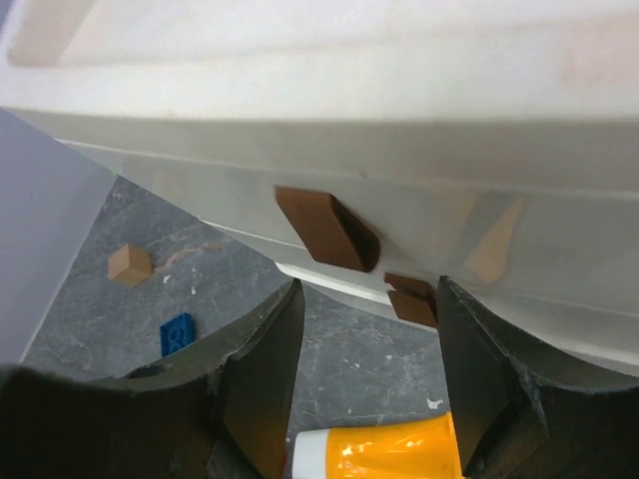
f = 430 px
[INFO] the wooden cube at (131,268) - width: 4.6 cm.
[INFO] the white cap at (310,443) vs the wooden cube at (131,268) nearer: The white cap.
